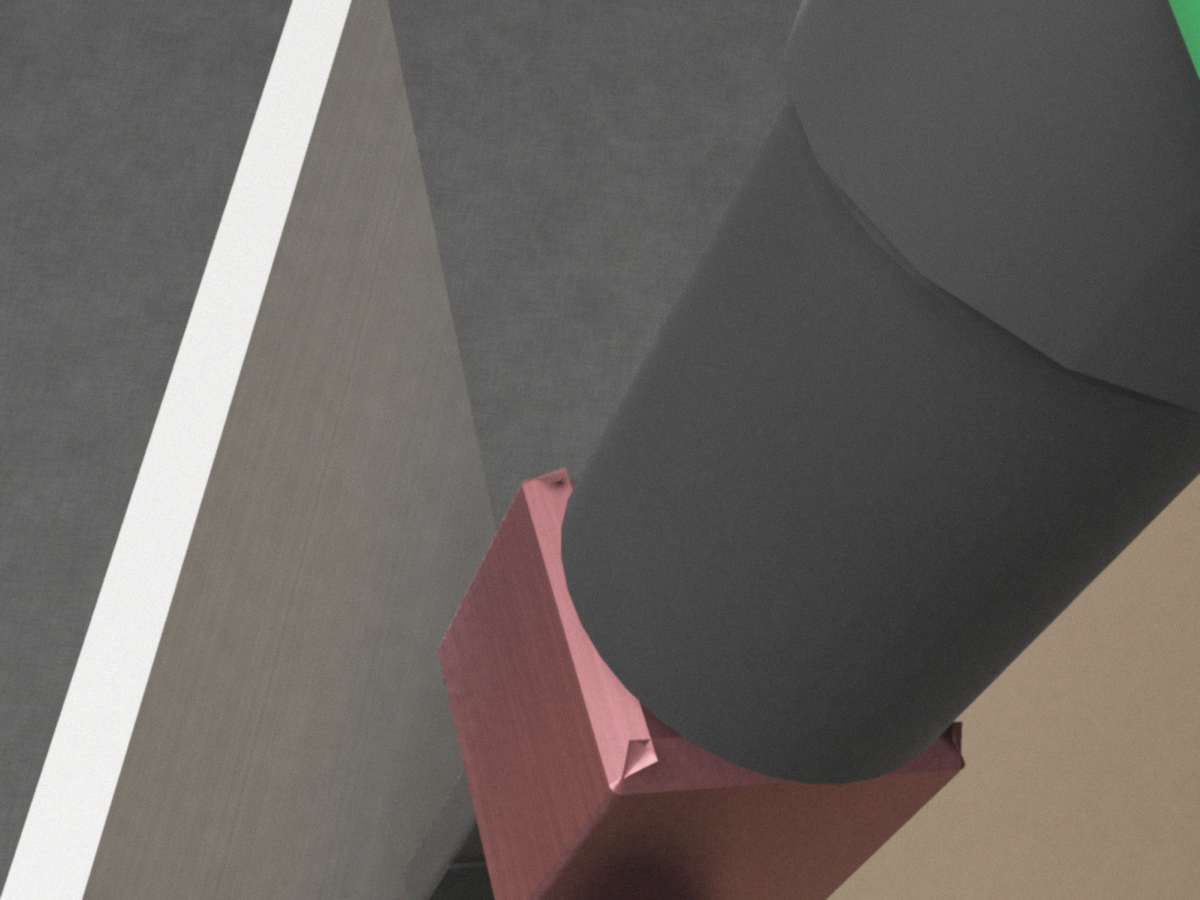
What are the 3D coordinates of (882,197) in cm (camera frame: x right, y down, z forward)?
(2.4, -2.2, 12.9)

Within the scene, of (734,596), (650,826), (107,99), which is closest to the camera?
(734,596)

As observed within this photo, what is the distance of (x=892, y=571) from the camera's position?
0.495 feet

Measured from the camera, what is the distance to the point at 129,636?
0.40 meters

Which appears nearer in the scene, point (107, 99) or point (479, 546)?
point (479, 546)

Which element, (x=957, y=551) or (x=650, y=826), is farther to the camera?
(x=650, y=826)

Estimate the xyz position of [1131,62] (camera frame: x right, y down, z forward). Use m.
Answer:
(0.039, -0.029, 0.110)

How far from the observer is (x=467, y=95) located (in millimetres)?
1869

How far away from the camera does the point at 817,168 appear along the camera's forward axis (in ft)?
0.46

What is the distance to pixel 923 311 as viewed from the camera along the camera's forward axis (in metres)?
0.13

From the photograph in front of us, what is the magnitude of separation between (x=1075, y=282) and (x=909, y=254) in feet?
0.05

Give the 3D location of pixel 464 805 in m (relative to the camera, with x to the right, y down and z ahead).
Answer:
(-0.025, 0.065, 0.273)

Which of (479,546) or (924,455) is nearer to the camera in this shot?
(924,455)

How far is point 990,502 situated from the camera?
0.467ft

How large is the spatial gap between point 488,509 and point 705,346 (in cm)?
76.8

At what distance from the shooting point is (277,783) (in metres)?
0.53

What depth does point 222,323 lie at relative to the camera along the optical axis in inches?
17.79

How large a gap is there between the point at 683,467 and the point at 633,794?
43mm

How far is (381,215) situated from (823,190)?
46.7cm

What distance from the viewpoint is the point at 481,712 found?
0.709 ft

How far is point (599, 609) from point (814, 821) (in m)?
0.05

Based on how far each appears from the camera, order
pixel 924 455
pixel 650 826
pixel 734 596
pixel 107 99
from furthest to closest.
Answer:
pixel 107 99 > pixel 650 826 > pixel 734 596 > pixel 924 455

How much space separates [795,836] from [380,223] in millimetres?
425
